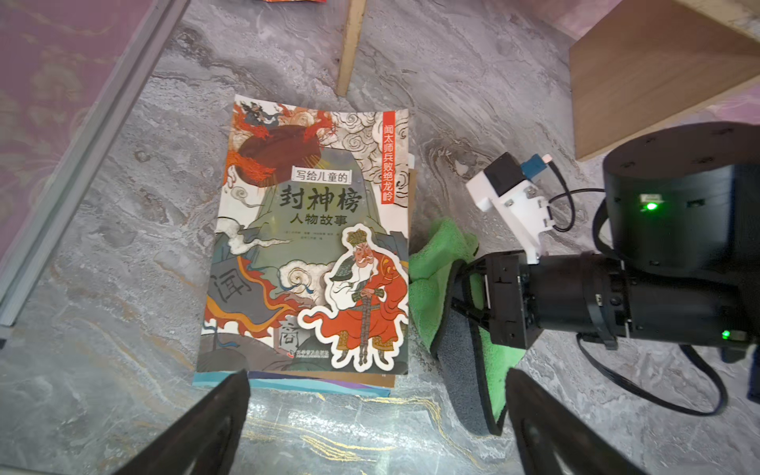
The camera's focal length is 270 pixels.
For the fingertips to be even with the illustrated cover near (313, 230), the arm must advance 15.7 centimeters.
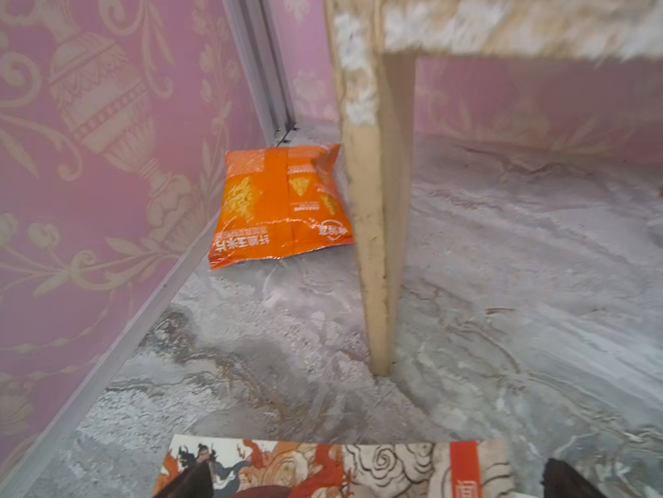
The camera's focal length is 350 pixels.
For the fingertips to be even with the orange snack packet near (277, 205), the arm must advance 24.0 centimeters.
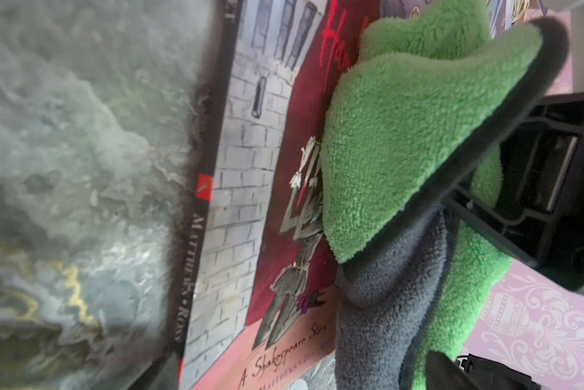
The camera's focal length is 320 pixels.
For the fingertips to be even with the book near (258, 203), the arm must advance 4.1 centimeters.
